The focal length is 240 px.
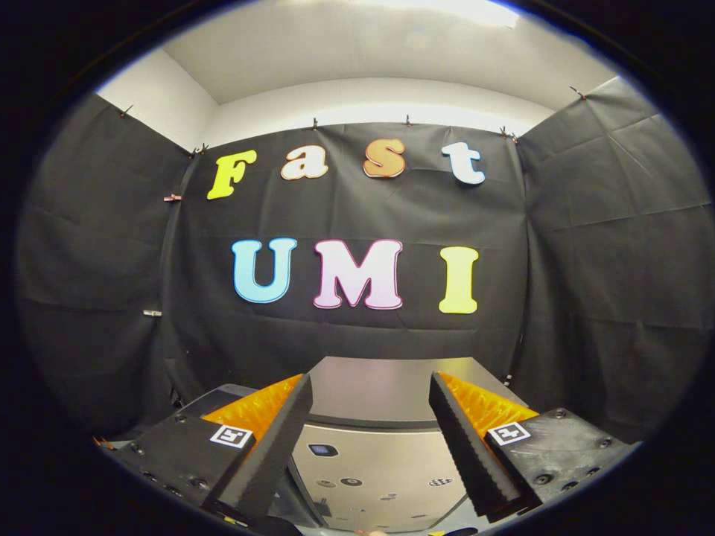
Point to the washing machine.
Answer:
(373, 447)

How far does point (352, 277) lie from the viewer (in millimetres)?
978

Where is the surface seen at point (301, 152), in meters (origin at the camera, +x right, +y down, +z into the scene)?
(-0.297, -0.685, 1.106)

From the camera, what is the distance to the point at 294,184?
3.527 ft

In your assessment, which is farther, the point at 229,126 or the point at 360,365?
the point at 229,126

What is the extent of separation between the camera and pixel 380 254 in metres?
0.977

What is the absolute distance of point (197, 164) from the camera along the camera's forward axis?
3.939 feet

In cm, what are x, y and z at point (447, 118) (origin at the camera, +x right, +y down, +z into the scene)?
(50.0, -100.8, 109.4)

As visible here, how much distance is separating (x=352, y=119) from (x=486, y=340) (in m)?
1.477

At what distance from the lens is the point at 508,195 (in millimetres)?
948

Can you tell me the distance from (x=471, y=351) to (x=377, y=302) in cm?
46.3

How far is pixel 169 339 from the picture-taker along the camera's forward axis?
0.970m

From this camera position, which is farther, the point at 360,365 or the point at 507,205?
the point at 507,205

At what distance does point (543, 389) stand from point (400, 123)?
1598 millimetres

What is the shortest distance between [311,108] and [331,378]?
5.423ft

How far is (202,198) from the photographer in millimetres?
1136

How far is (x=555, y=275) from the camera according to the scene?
2.474 feet

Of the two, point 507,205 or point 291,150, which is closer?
point 507,205
